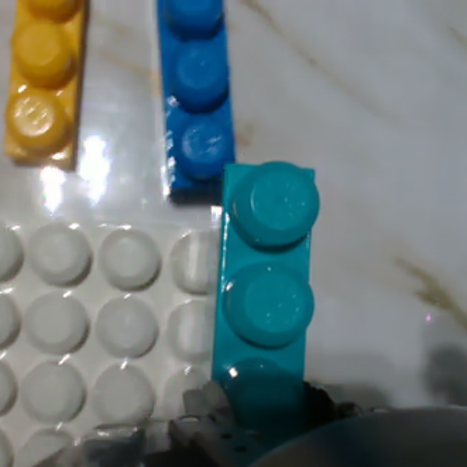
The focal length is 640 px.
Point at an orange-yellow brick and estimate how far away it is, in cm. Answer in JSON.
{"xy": [34, 86], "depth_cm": 30.0}
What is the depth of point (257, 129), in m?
0.324
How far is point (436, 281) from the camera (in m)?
0.322
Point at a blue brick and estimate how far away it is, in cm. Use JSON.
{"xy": [203, 99], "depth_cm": 27.1}
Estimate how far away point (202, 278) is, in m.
0.281
